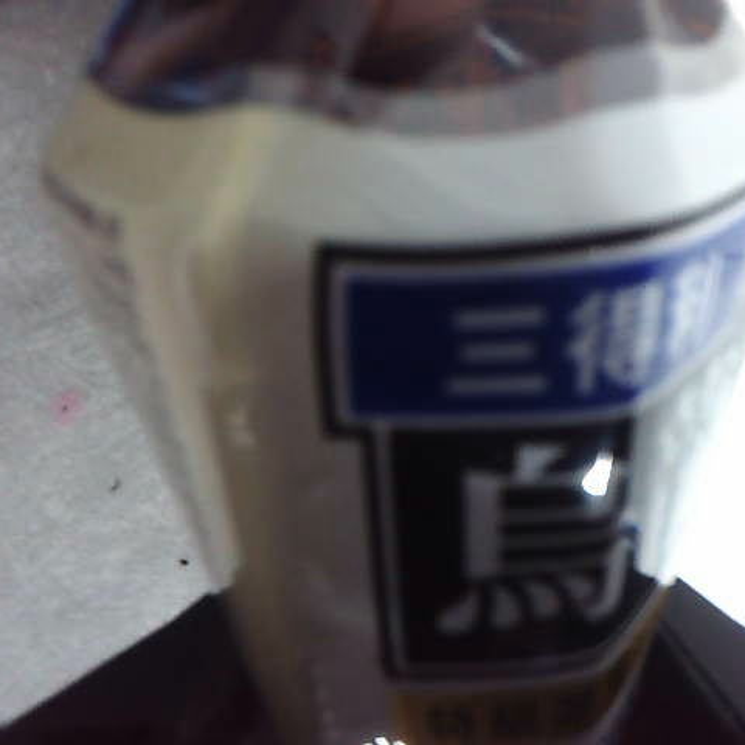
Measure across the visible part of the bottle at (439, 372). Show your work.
True span: about 22.7 cm
Edge pixels: (124, 372), (734, 372)
Apparent span = 734 - 124 = 610 px
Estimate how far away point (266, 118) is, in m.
0.111
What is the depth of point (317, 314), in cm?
6.3
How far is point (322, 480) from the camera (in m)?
0.056
